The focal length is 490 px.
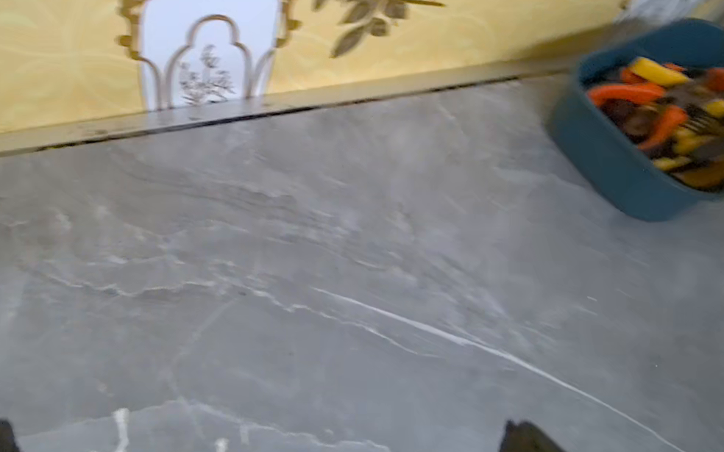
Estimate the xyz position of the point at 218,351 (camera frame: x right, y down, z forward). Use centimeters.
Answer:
(-10.6, 8.5, 35.5)

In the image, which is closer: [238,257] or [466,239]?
[238,257]

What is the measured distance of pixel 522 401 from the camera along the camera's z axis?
0.411m

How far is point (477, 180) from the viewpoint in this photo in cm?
50.1

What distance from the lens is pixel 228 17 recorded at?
39.4cm

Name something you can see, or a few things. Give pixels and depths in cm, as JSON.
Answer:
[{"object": "box", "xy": [614, 156], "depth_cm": 49.6}]

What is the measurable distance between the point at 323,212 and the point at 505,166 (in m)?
0.194

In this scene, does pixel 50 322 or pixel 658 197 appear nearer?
pixel 50 322

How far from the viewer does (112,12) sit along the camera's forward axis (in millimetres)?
342

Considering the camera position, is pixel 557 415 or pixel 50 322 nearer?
pixel 50 322

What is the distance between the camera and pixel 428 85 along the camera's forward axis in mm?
560

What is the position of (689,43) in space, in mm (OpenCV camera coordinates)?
(342, -189, 604)

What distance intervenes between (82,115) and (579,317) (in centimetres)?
46.1

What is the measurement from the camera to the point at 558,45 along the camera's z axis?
63.4 centimetres

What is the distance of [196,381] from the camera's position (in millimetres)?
341

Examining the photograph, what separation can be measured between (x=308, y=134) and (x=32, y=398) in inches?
11.91

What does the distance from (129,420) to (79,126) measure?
244 mm

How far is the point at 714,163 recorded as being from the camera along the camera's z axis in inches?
20.68
